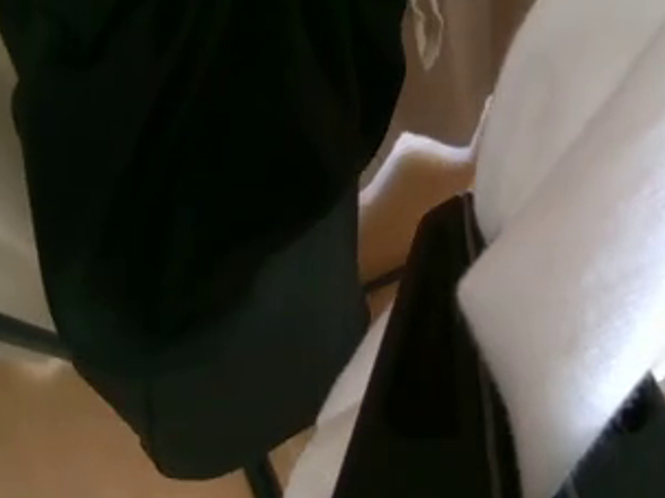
> What's the depth to the point at [435, 141]?
1. 7 feet
2. 4 feet
2.
> What is the distance between the camera and the point at [53, 404]?
1. 4 feet
2. 6 feet
1.
> The point at [391, 242] is how far from the camera?
1. 4 feet
2. 8 feet
3. 16 feet
1.
> Distance of the point at [481, 77] from the lens?
1. 4 feet
2. 2 feet
3. 1 foot
4. 7 feet
1.
> Give me the direct distance from the point at [481, 77] to the point at [229, 496].
1. 3 feet
2. 1 foot
1.
> How far away does the point at [393, 224] sit from the point where this was shot?
1. 7 feet
2. 4 feet
2.
> How far back from the lens is the point at [374, 205]?
1. 2 feet
2. 8 feet
3. 4 feet
4. 15 feet
3.
> I'd like the distance from the camera to the point at [229, 496].
1. 4 feet
2. 3 feet
1.
